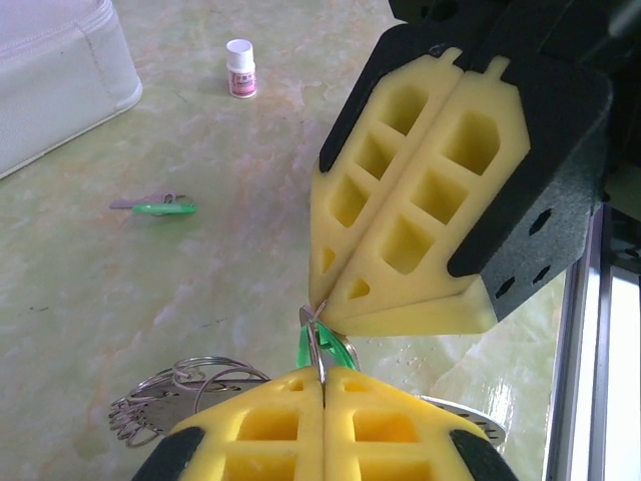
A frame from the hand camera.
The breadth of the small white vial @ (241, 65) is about 1.0 in.
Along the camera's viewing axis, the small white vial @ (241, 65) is 15.3 in out.
